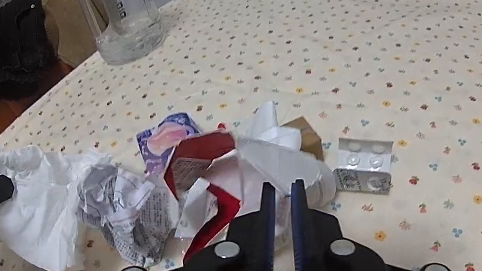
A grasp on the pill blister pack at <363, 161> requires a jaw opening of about 3.8 centimeters.
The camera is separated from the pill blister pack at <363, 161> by 21.1 centimeters.
